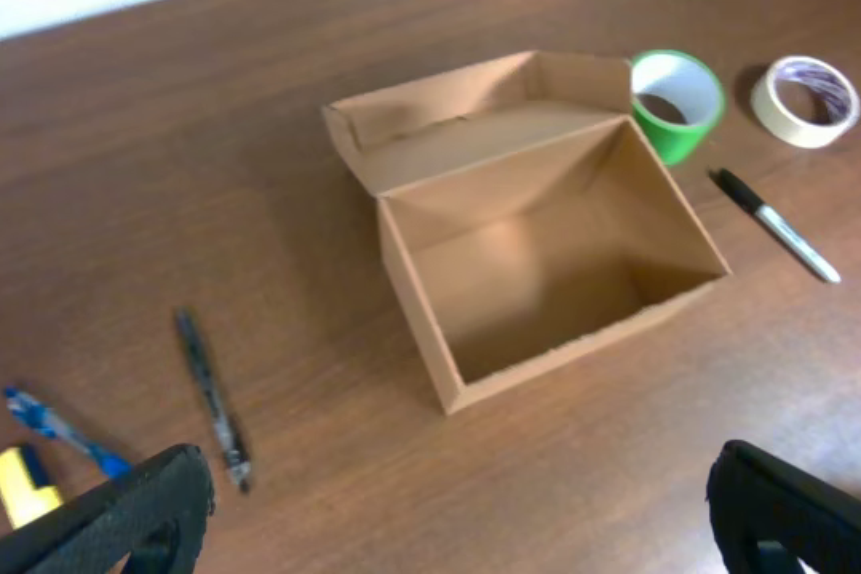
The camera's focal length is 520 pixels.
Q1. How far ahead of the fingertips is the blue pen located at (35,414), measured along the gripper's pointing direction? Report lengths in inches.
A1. 8.0 inches

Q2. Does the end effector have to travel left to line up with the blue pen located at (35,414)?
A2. yep

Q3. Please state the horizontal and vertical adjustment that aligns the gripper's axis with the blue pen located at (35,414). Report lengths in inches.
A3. left by 11.6 inches, down by 6.3 inches

